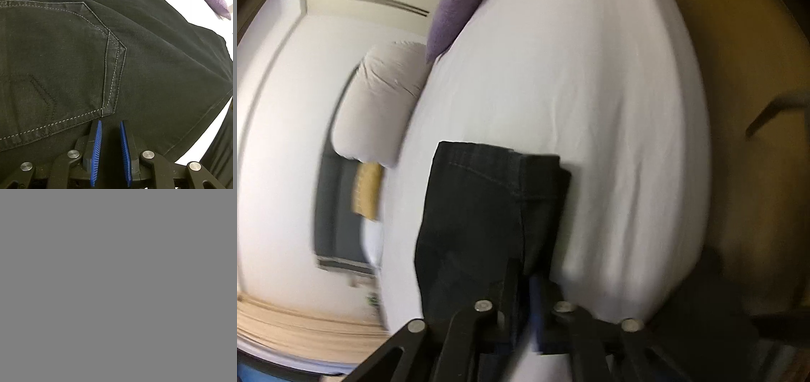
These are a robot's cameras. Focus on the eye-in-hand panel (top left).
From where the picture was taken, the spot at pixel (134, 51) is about 17.1 cm away.
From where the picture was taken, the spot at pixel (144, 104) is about 15.7 cm away.
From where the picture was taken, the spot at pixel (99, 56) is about 14.9 cm away.
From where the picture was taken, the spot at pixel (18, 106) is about 9.9 cm away.
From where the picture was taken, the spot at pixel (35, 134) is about 10.0 cm away.
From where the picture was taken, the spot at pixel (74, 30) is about 14.2 cm away.
